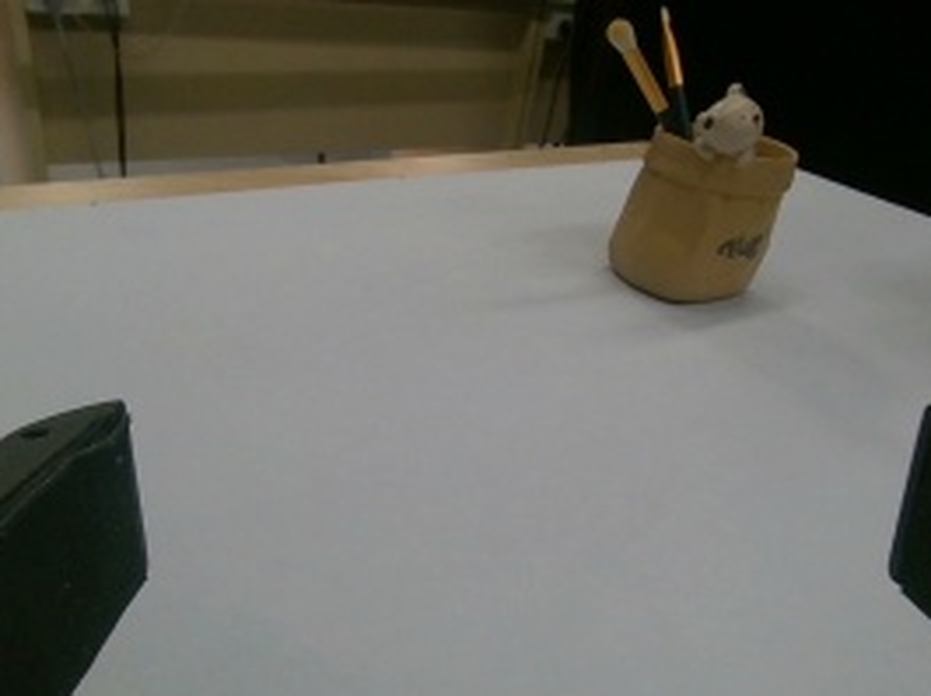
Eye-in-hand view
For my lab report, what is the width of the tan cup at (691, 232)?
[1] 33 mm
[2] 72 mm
[2] 72 mm
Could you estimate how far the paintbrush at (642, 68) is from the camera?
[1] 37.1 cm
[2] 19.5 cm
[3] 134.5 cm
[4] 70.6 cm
[1] 37.1 cm
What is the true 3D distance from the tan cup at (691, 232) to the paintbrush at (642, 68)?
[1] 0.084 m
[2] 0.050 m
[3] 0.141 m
[1] 0.084 m
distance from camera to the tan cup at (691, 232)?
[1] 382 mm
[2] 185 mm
[1] 382 mm
